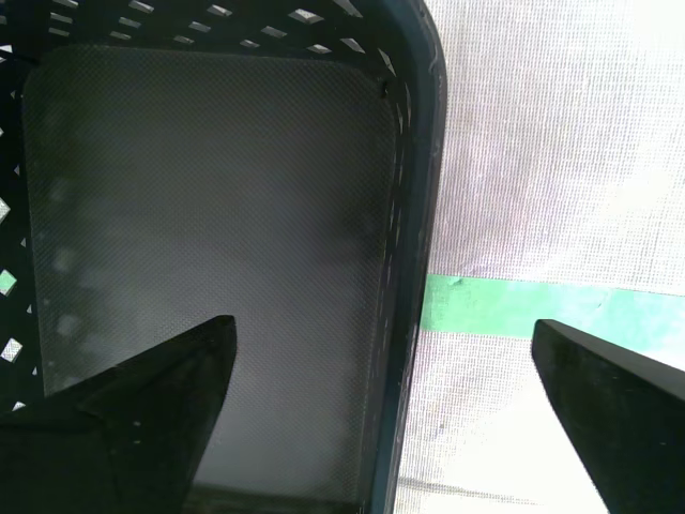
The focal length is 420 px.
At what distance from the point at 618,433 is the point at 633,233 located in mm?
69

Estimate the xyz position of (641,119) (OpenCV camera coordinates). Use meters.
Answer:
(0.082, -0.039, 0.114)

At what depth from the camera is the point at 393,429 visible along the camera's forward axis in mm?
88

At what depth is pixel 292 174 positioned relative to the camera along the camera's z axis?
126 mm

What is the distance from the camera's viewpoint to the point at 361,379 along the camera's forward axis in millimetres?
139

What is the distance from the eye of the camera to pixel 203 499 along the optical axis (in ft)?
0.515

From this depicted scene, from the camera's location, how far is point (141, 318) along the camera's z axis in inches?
5.66

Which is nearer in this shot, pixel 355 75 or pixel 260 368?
pixel 355 75

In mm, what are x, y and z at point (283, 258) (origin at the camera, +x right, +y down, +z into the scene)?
(-21, 0, 133)

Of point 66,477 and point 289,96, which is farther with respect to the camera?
point 289,96

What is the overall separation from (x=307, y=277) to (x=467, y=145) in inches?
2.50

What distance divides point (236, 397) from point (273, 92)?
0.103 metres

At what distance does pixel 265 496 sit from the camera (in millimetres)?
154

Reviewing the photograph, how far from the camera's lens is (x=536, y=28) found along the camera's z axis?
0.112 m

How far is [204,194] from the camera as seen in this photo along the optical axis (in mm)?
131

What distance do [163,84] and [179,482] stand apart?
0.358 ft

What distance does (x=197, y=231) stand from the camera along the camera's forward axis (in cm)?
13.4

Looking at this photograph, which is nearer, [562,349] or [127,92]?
[562,349]

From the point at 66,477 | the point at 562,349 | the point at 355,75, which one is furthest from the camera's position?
the point at 355,75

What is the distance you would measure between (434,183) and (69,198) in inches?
4.96

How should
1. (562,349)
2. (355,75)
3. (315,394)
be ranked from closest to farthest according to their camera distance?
(562,349)
(355,75)
(315,394)

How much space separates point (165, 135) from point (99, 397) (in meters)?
0.091

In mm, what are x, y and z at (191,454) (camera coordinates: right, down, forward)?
(-32, 39, 82)
